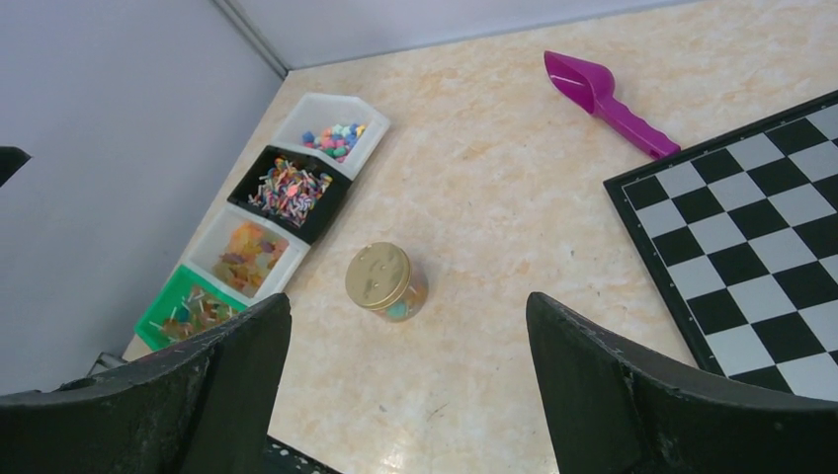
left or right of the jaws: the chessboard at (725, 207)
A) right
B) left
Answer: A
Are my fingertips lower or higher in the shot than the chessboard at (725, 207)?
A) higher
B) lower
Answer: B
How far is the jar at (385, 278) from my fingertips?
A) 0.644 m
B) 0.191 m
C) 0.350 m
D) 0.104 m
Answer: C
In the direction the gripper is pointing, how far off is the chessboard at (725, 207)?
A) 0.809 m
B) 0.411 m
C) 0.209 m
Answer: C
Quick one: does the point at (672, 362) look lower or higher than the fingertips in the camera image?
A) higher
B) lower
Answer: B
